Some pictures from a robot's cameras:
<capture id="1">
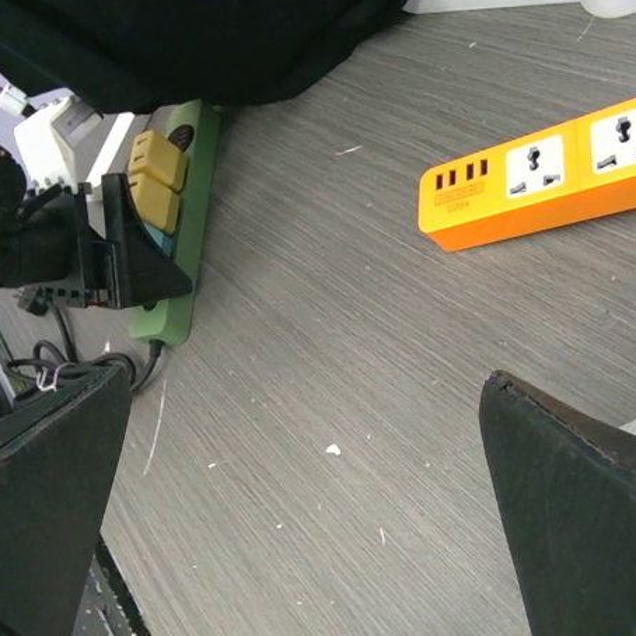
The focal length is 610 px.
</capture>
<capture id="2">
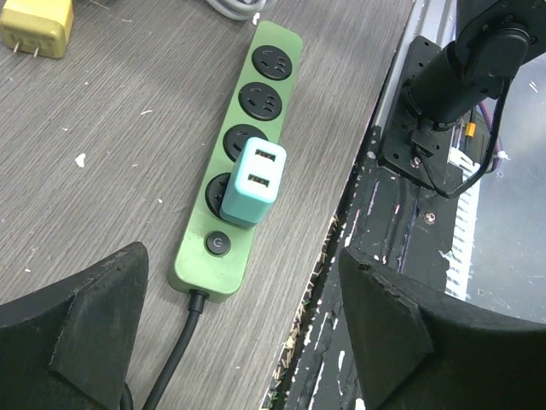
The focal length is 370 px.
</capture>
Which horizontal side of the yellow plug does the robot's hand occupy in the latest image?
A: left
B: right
B
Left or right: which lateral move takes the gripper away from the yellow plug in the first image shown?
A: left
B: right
A
